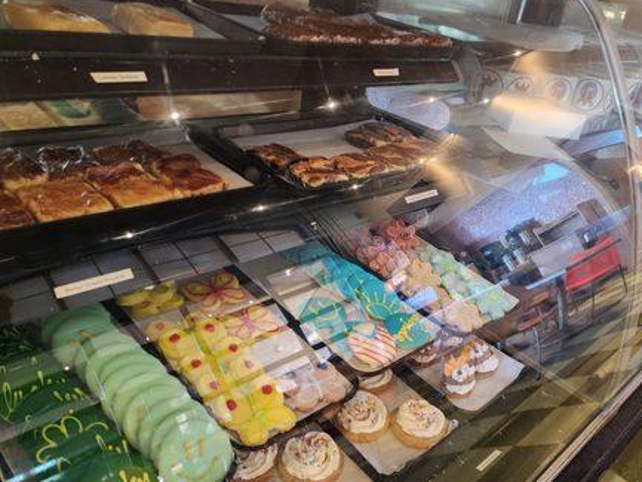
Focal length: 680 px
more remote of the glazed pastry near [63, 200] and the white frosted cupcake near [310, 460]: The white frosted cupcake.
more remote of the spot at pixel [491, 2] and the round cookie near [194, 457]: The spot at pixel [491, 2].
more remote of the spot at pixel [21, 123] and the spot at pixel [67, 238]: The spot at pixel [21, 123].
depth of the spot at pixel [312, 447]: 31.8 in.
